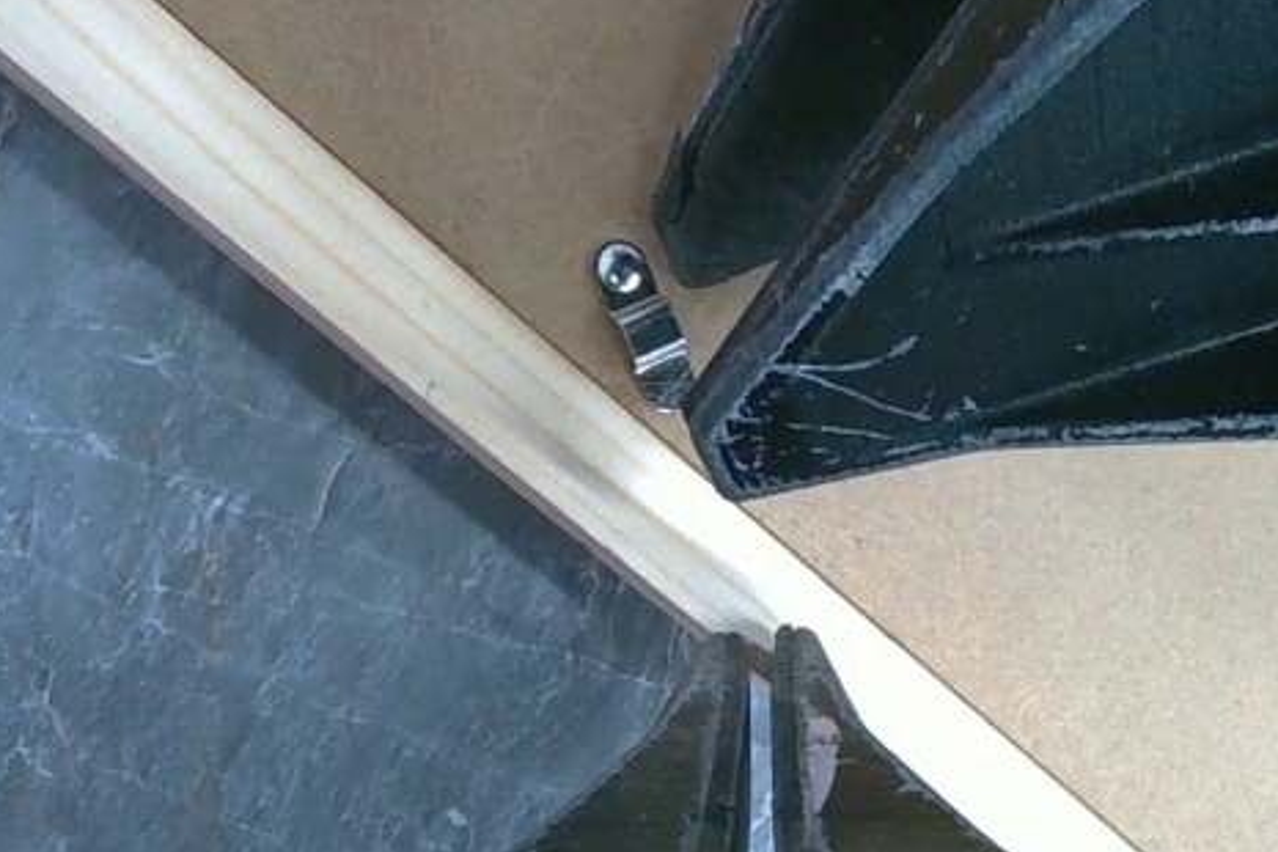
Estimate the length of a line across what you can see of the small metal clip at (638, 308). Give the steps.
True span ~ 2.2 cm
Opposite edges: (610, 242), (679, 404)
Span in the image = sqrt((679 - 610)**2 + (404 - 242)**2) = 176 px
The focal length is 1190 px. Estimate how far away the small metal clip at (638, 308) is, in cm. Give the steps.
Depth = focal length * true span / span in the image = 1190 * 2.2 / 176 = 14.9 cm
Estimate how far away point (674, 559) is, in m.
0.150
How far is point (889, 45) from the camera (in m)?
0.131
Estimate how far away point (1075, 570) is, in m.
0.179
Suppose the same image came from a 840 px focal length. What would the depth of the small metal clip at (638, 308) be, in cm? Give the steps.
Depth = focal length * true span / span in the image = 840 * 2.2 / 176 = 10.5 cm
